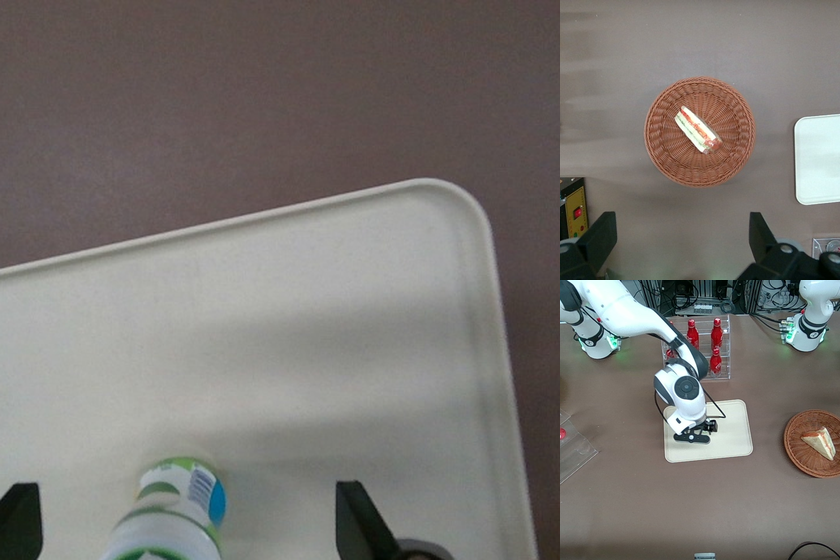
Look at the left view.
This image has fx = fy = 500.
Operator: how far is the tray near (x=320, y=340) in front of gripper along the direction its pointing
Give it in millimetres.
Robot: Measured along the approach axis, the fingertips are short of the tray near (x=320, y=340) by 121 millimetres.
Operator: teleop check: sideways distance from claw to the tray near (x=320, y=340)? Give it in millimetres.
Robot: Laterally, the tray near (x=320, y=340) lies away from the gripper tips by 62 millimetres to the right.
